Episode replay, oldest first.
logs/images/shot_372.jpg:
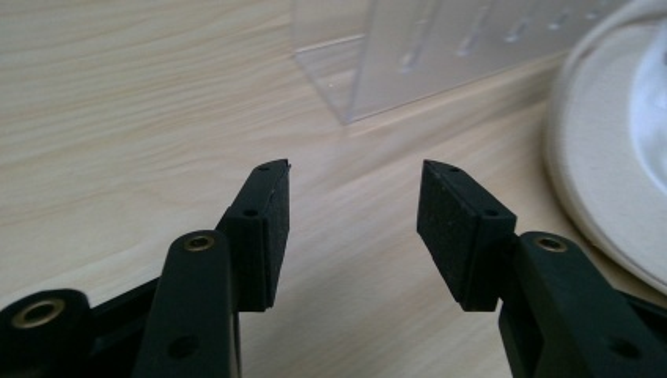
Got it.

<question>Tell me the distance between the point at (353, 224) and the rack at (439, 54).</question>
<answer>approximately 9.7 cm</answer>
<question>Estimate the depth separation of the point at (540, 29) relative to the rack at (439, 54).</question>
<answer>approximately 3.3 cm</answer>
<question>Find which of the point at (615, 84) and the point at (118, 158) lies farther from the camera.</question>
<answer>the point at (615, 84)</answer>
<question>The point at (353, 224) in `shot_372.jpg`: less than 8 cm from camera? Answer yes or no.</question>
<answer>no</answer>
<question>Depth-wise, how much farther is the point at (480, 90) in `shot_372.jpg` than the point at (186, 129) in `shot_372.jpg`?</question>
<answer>approximately 4.8 cm</answer>
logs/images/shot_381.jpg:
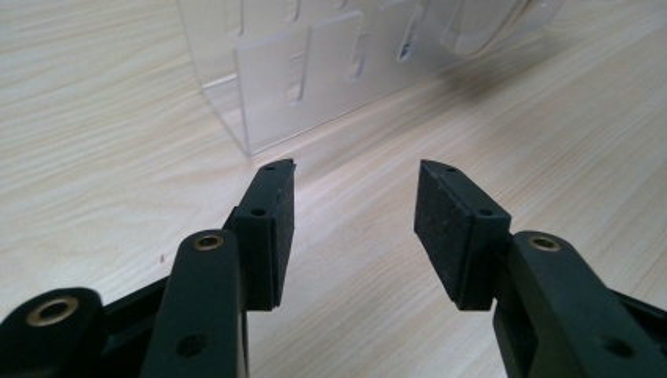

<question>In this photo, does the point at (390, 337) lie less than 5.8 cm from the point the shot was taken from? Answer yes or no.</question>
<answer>no</answer>
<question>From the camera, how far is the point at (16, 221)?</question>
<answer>approximately 15.5 cm</answer>
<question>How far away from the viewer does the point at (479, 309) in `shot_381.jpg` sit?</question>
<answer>approximately 8.5 cm</answer>
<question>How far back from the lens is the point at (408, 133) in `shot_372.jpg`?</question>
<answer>approximately 18.5 cm</answer>
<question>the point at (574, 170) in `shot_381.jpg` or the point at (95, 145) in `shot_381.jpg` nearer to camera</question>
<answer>the point at (95, 145) in `shot_381.jpg`</answer>
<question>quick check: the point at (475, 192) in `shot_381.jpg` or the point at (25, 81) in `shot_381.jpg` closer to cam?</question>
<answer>the point at (475, 192) in `shot_381.jpg`</answer>
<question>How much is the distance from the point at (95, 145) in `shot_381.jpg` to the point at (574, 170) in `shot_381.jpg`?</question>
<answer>approximately 28.1 cm</answer>
